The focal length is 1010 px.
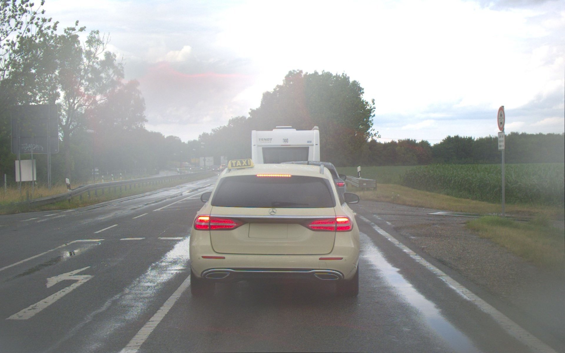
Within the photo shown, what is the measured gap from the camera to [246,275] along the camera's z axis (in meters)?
9.94

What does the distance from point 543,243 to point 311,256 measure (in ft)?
34.7

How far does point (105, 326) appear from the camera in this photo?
9.35 metres

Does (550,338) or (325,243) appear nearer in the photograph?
(550,338)

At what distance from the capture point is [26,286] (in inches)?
486

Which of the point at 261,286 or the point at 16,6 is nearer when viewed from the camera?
the point at 261,286

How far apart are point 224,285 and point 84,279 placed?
3762 millimetres

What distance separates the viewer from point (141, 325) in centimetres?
925

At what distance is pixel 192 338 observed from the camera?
8.69 meters

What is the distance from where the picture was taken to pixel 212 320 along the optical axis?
9.71m

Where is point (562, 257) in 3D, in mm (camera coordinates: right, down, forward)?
(4571, 1365, 16337)

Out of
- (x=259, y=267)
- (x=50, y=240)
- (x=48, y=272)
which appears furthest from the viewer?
(x=50, y=240)

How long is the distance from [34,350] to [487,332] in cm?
389

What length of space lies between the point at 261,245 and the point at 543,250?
8.91 meters

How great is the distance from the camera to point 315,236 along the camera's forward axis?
10.0 m

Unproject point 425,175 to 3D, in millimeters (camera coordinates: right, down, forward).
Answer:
(10631, 153, 73827)

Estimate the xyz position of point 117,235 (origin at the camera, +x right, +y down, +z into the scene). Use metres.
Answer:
(-3.38, 1.29, 20.88)

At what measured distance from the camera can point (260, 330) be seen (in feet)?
31.3

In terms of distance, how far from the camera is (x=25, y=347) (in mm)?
8216

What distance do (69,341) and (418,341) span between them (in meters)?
2.91

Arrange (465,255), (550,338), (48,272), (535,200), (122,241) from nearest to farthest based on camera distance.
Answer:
(550,338)
(48,272)
(465,255)
(122,241)
(535,200)

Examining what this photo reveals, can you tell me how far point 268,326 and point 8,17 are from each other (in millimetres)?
46418
